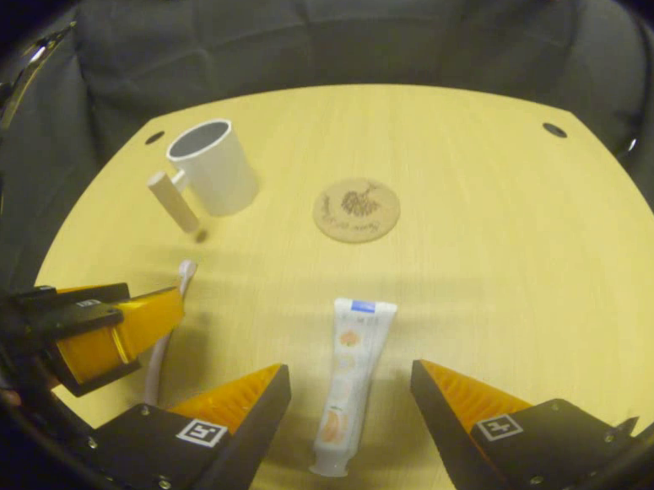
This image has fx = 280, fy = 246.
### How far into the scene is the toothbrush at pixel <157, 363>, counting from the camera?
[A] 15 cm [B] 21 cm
B

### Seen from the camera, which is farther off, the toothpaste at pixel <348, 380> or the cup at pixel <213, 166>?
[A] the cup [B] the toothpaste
A

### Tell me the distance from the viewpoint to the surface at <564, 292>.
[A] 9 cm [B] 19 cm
B

